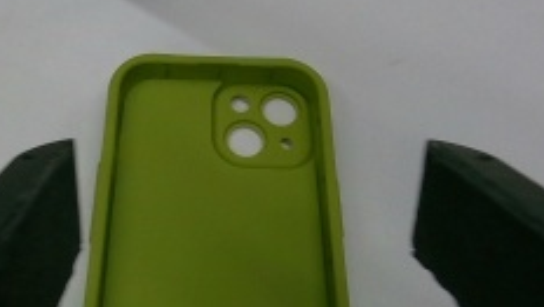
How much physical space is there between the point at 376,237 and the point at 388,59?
73mm

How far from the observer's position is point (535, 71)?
214mm

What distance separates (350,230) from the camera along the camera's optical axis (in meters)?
0.174

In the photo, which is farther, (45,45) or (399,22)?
(399,22)

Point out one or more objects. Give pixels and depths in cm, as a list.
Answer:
- green phone case (212, 247): 16.3 cm

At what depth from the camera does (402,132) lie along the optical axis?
0.193 m

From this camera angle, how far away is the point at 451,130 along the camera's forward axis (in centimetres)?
19.7

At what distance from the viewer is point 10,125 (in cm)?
17.1

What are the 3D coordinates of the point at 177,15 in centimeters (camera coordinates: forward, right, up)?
(20.2, -3.9, 5.6)

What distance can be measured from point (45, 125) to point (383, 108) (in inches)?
4.87

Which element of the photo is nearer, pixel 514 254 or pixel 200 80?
pixel 514 254

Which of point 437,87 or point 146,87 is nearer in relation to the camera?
point 146,87

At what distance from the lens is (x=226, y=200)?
17.0cm

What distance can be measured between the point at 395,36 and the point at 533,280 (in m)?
0.152

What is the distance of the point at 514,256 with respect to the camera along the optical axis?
0.260 feet

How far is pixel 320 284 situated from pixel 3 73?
13.6 cm

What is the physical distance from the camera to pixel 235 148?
18.0cm

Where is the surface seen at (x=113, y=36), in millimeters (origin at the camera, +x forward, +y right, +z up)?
(193, -62, 46)
